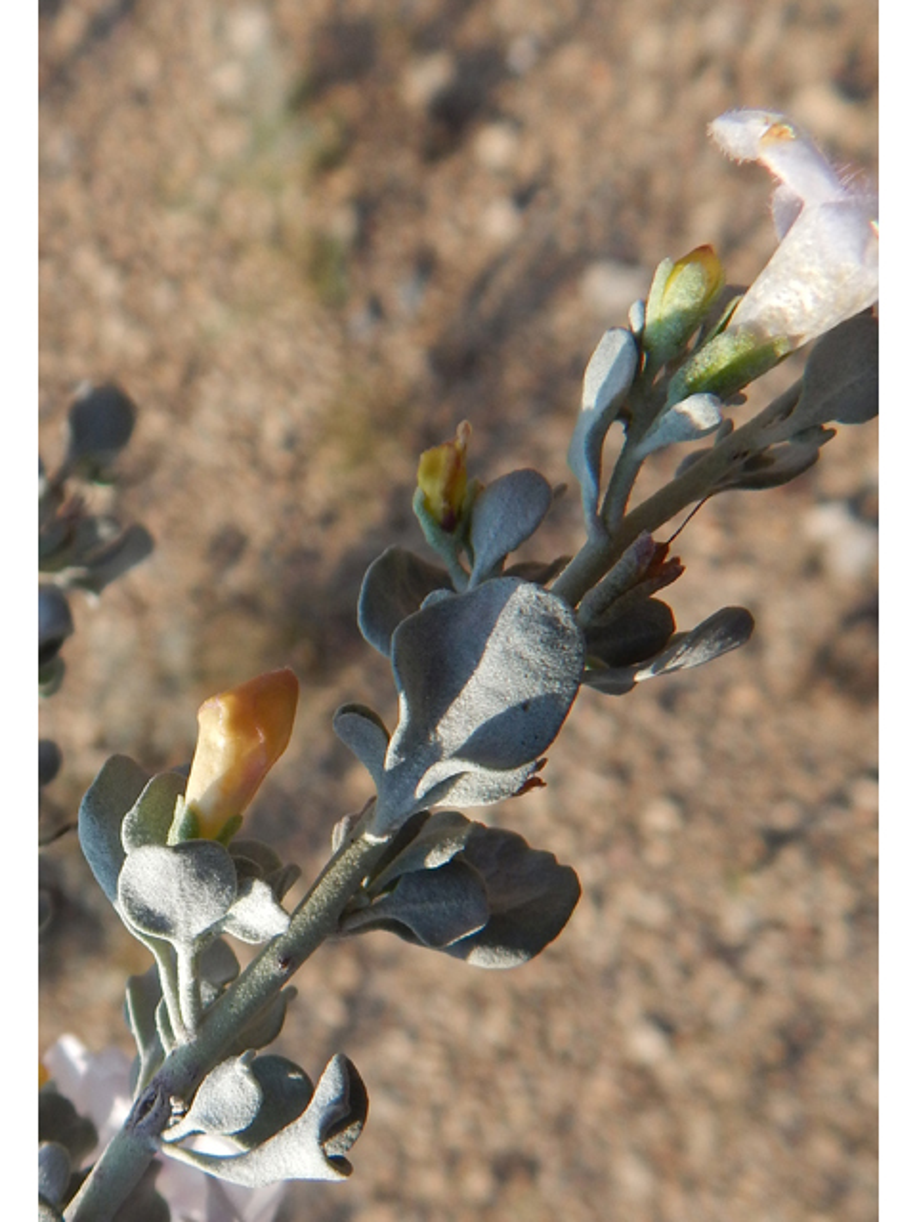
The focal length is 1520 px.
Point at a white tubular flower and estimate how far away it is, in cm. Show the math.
Location: (805, 231)
Endpoints: (776, 113), (824, 331)
Span in the image = √((824 − 776)² + (331 − 113)²) = 223 px
Real span ≈ 1.1 cm
Depth = focal length × real span ÷ span in the image = 1520 × 1.1 ÷ 223 = 7.5 cm
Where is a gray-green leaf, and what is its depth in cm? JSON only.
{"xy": [109, 820], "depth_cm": 8.0}
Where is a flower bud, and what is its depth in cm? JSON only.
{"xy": [237, 747], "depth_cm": 7.5}
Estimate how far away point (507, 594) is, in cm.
6.8
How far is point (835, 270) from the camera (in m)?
0.072
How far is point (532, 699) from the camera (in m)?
0.068
